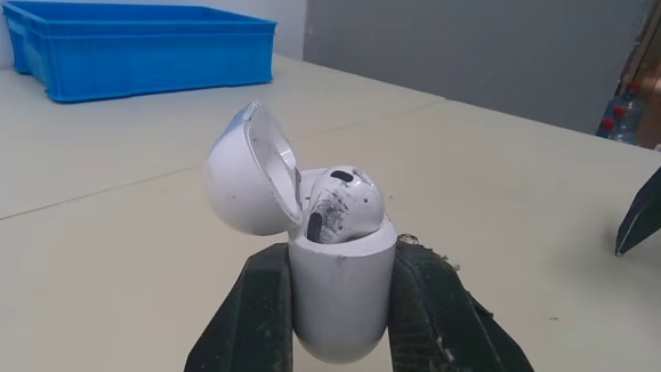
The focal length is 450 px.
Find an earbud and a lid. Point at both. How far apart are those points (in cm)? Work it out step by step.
Earbud: pixel (345, 211), depth ~ 7.7 cm
Lid: pixel (251, 174), depth ~ 7.3 cm
Gap in the image plane ~ 1.7 cm
Depth gap = 7.7 - 7.3 = 0.4 cm
Straight-line distance = sqrt(gap in the image plane**2 + depth gap**2) = sqrt(1.7**2 + 0.4**2) = 1.7 cm
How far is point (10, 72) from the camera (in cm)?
59.2
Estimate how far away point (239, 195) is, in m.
0.075
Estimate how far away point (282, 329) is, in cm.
6.6
